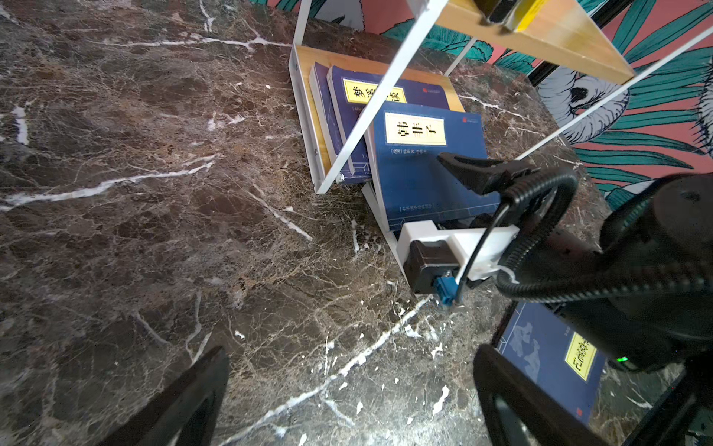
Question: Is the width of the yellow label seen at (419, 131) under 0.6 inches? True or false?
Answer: false

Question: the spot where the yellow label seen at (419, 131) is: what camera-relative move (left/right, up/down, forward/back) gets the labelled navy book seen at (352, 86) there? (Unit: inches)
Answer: 3.0 inches right; 2.3 inches down; 0.7 inches back

